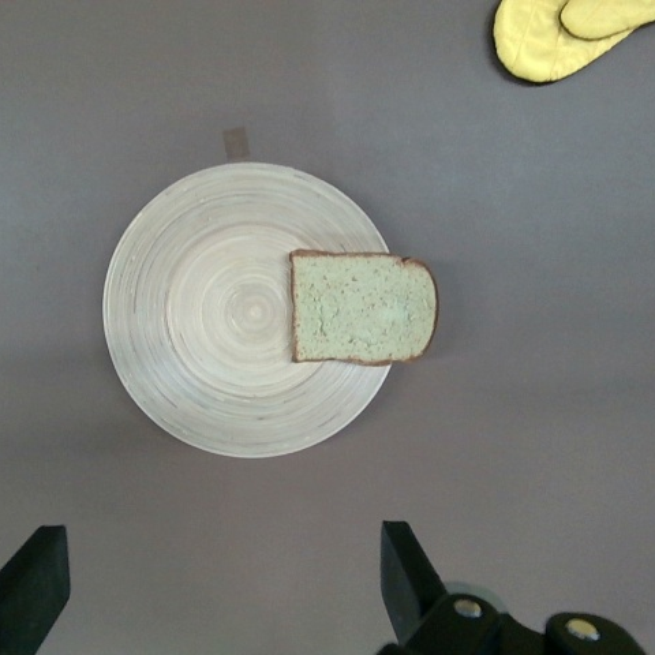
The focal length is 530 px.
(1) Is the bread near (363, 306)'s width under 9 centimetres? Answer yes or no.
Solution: No
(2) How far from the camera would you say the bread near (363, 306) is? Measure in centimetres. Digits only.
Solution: 51.7
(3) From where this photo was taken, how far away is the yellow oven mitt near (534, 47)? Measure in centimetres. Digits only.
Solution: 50.4
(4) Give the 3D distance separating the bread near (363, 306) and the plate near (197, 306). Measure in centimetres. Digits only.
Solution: 17.5
